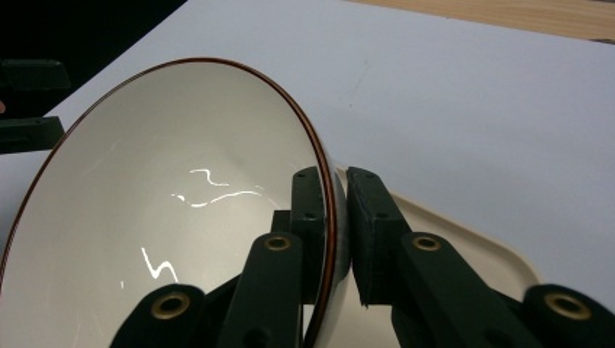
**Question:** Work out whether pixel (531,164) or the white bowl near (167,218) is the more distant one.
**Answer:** Pixel (531,164).

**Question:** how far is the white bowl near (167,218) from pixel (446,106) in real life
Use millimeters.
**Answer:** 250 millimeters.

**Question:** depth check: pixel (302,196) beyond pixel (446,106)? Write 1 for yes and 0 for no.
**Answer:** 0

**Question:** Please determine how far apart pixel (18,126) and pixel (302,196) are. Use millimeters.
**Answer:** 231 millimeters.

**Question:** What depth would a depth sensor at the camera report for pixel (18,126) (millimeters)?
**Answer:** 207 millimeters.

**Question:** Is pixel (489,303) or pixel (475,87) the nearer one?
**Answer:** Pixel (489,303).

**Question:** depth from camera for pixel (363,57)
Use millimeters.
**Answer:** 342 millimeters.

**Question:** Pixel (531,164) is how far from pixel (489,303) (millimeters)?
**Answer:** 234 millimeters.

